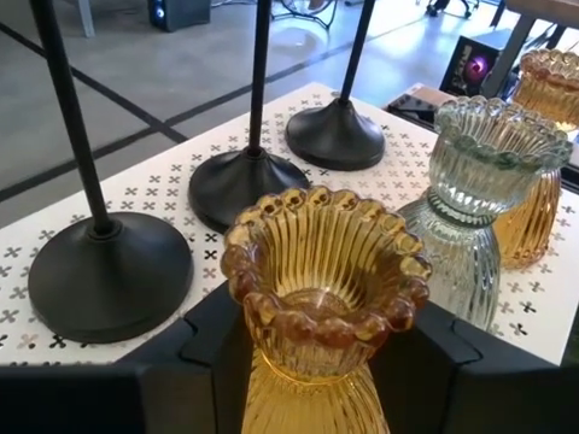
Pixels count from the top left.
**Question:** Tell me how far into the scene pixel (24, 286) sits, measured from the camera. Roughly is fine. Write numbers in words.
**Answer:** Seventeen centimetres

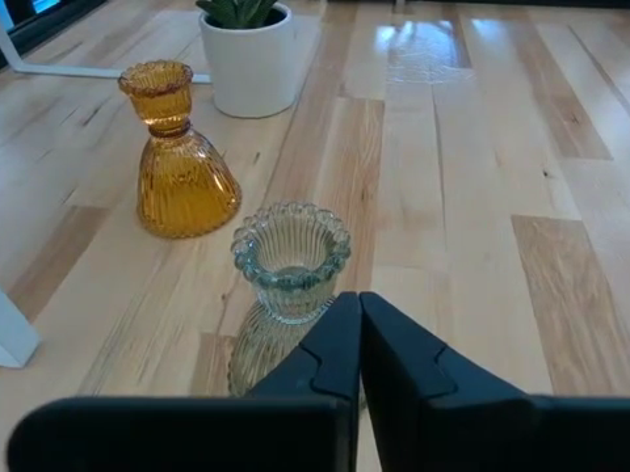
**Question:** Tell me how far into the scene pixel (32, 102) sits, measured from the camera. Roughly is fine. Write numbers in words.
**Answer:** Forty-one centimetres

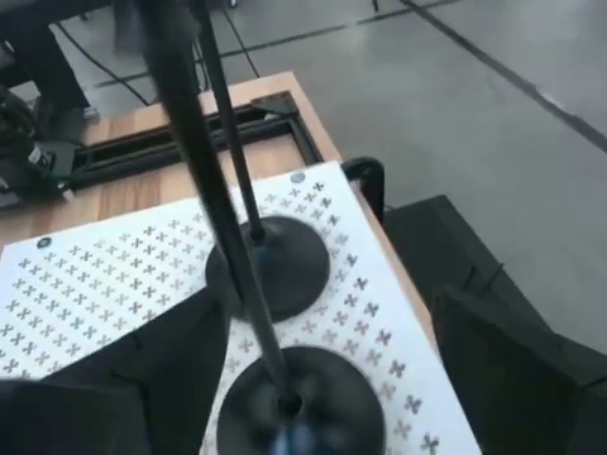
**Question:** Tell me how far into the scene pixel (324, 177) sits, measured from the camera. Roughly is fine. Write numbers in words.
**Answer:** Twenty-seven centimetres

